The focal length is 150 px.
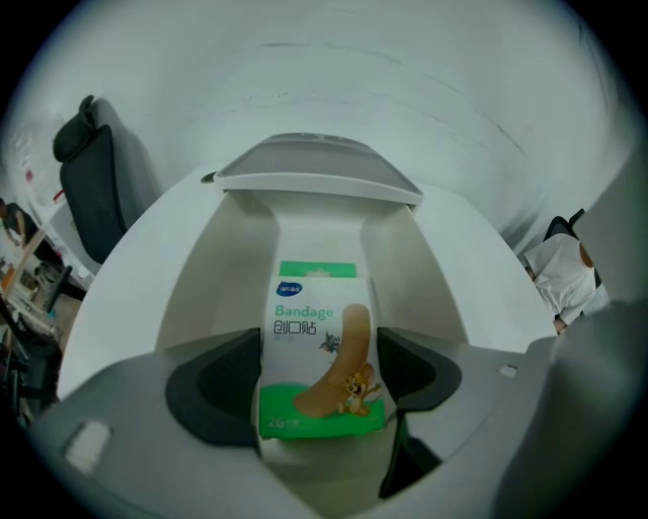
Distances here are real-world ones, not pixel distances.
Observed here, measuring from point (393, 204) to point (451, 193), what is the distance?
1.643ft

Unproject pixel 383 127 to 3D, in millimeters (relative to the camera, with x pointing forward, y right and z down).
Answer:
(318, 157, -345)

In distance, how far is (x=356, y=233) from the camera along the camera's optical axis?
7.37 inches

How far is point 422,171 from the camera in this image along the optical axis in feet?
1.335

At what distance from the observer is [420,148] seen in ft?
1.156

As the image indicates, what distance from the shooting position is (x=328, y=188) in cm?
12.0

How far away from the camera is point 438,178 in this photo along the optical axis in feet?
1.377

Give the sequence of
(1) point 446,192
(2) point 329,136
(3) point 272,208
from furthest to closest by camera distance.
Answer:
(1) point 446,192 > (2) point 329,136 > (3) point 272,208

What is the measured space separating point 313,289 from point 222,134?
49.1cm

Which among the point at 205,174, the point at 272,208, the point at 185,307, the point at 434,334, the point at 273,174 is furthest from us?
the point at 205,174

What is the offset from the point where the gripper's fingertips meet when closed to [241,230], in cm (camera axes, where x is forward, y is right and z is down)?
(3.0, -9.0, -8.0)

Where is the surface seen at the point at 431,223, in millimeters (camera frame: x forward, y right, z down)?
(266, 216, -67)

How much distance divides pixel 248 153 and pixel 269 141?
0.249 feet

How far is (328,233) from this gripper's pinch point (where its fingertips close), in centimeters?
11.1

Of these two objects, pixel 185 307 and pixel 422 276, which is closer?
pixel 185 307

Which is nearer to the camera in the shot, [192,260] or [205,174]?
[192,260]

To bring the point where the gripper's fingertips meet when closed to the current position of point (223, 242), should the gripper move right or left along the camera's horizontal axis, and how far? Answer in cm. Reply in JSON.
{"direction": "left", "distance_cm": 8.9}

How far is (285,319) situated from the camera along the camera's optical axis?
8.6 centimetres

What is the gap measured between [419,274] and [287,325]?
0.104 meters

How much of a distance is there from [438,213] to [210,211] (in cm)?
46.2

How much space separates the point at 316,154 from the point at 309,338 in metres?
0.188

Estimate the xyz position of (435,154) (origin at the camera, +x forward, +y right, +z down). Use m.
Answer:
(0.360, 0.349, -0.320)

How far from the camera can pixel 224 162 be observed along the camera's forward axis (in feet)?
1.164

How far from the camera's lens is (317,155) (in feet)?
0.522

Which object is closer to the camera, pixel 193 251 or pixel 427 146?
pixel 193 251

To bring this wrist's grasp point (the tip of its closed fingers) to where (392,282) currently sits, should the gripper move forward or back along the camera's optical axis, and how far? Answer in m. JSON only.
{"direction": "forward", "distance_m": 0.032}

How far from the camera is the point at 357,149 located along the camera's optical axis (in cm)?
21.5
